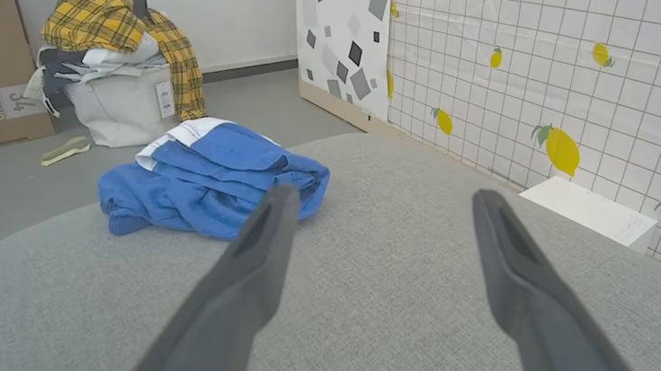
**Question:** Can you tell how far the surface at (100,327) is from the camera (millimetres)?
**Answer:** Approx. 326 mm

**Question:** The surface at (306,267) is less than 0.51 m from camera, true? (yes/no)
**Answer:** Yes

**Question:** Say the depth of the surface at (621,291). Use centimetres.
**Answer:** Approx. 33 cm

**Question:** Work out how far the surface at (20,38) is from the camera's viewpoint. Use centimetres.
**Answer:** Approx. 138 cm

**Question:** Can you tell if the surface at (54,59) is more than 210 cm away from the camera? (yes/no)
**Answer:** No

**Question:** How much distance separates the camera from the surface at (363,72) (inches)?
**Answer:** Approx. 55 in

